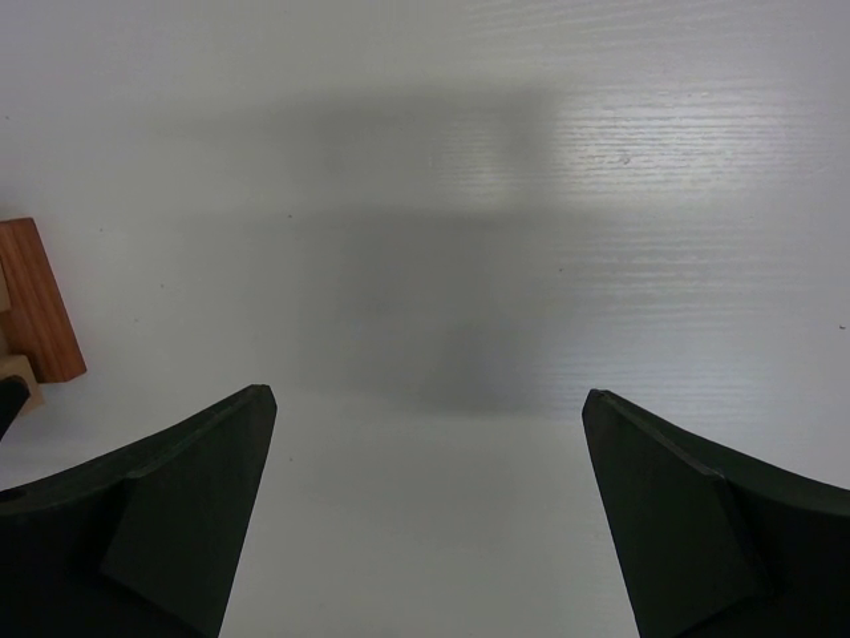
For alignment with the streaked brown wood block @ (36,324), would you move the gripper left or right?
left
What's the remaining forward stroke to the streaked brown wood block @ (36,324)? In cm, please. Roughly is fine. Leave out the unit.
10
